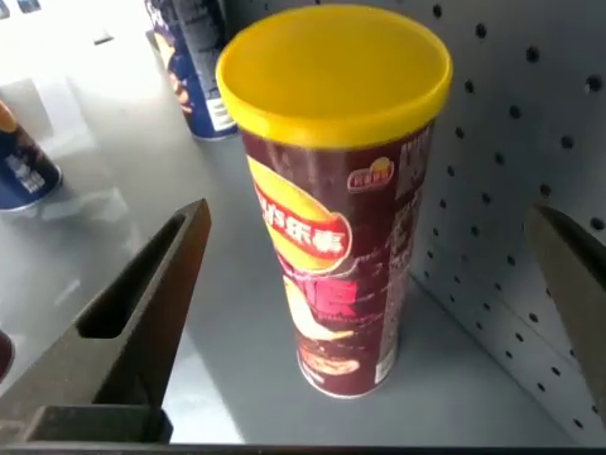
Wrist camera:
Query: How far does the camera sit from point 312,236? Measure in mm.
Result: 141 mm
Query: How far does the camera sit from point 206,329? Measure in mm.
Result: 308 mm
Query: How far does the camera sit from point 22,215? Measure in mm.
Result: 405 mm
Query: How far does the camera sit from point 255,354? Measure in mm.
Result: 291 mm
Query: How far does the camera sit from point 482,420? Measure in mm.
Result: 245 mm
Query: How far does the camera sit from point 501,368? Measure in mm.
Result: 258 mm
